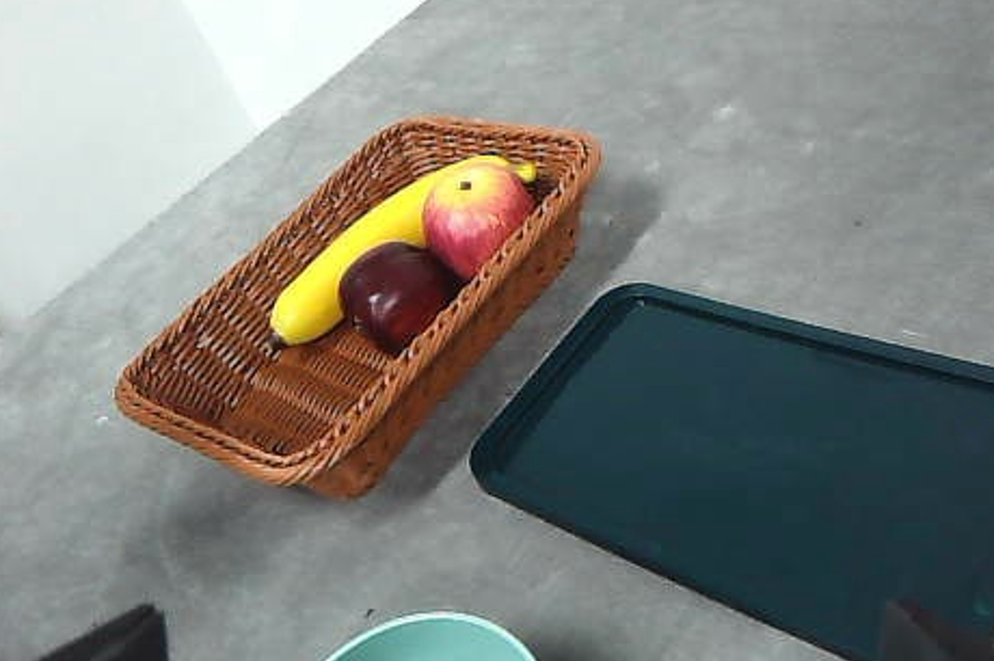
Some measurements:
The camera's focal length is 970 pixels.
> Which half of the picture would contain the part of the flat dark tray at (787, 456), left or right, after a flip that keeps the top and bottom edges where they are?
left
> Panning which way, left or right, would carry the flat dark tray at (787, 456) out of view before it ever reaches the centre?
left
